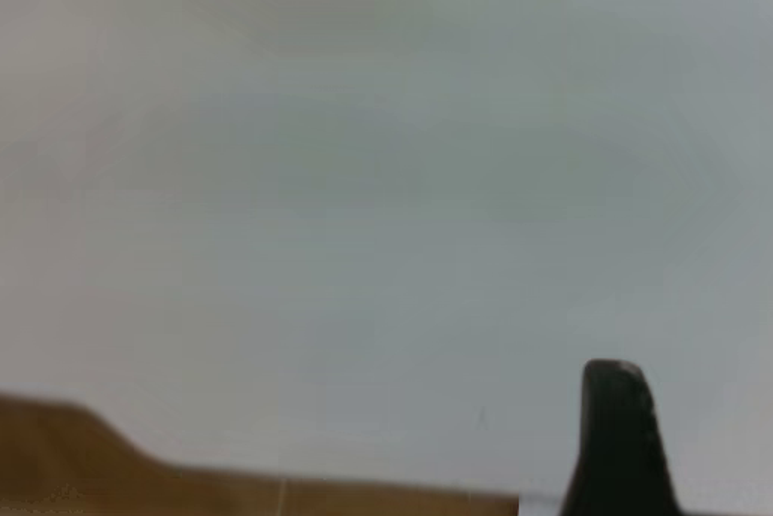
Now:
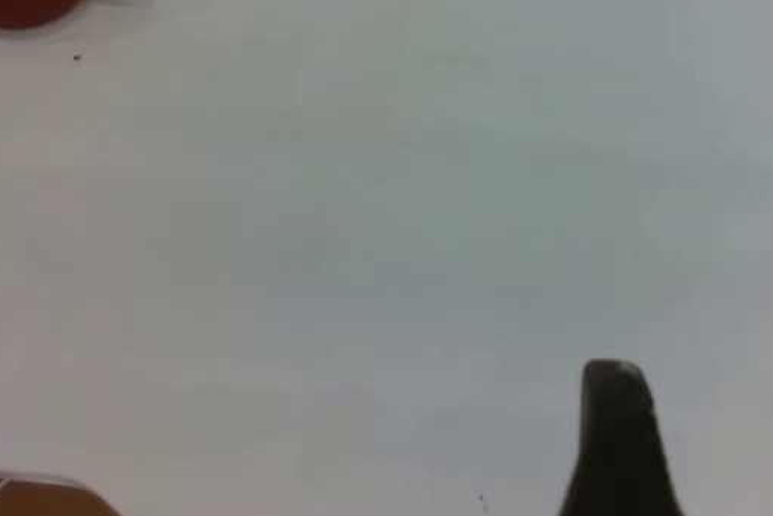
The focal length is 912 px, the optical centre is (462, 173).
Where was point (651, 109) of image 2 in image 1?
[651, 30]
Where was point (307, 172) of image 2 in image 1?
[291, 97]
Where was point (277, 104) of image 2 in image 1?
[259, 24]
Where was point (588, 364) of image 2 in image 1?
on the gripper
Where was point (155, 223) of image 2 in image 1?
[135, 150]
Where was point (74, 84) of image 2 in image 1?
[45, 2]
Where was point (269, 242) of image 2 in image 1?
[254, 171]
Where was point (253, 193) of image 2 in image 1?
[235, 119]
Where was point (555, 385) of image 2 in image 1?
[546, 317]
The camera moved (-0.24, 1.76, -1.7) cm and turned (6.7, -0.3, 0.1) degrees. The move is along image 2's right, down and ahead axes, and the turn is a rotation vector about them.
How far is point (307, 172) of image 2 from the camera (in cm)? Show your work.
Same point in image 1: (291, 97)
Lens distortion: small
Corrected for the turn = (291, 97) rotated by (-6.7, 0.3, -0.1) degrees = (296, 204)
Disparity in y = 204 - 172 = 32 px
Pixels from centre = 204 - 173 = 31 px
Depth = (focal length * move down - pixels from centre * move ahead) / disparity = (912 * 1.76 - 31 * (-1.7)) / 32 = (1605.12 - (-52.7)) / 32 = 1657.82 / 32 = 51.8 cm
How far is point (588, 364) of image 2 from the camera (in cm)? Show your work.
Same point in image 1: it moves with the camera, so can't triangulate
Depth by eye ~ 46.6 cm
